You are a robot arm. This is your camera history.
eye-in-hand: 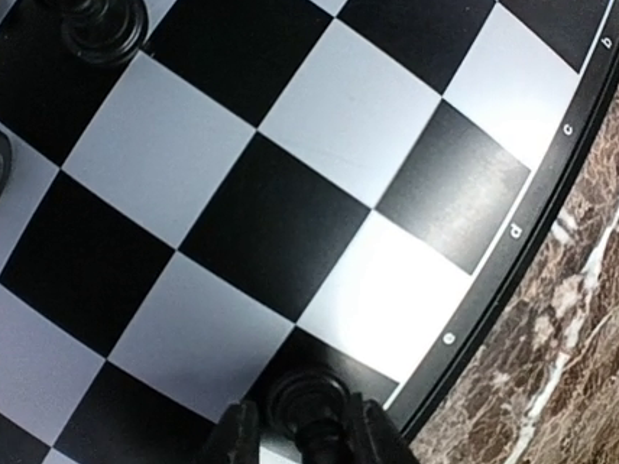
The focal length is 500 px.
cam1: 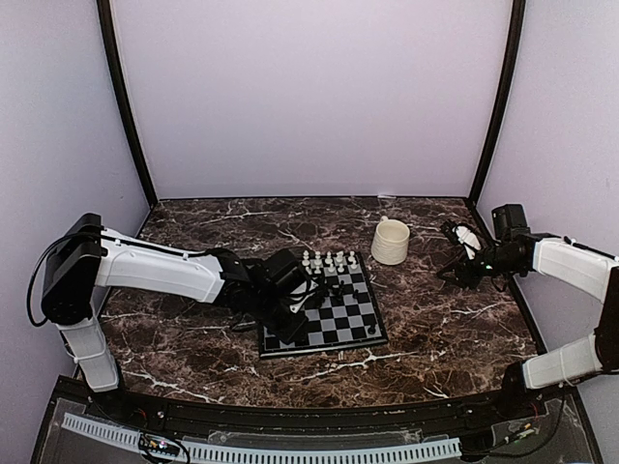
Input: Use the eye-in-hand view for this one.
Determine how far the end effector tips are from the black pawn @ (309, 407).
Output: 6 millimetres
